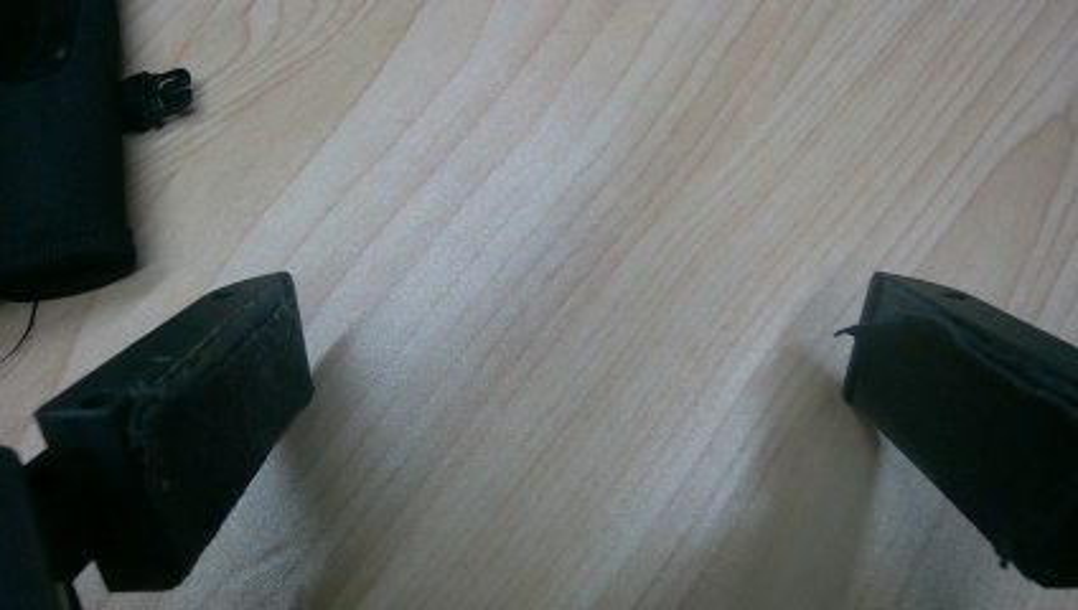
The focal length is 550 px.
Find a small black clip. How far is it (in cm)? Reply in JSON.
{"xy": [156, 97], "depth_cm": 11.5}
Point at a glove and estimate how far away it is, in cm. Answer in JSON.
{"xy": [57, 153], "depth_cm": 10.1}
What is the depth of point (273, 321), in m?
0.076
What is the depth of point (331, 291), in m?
0.102
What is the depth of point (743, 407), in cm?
9.4
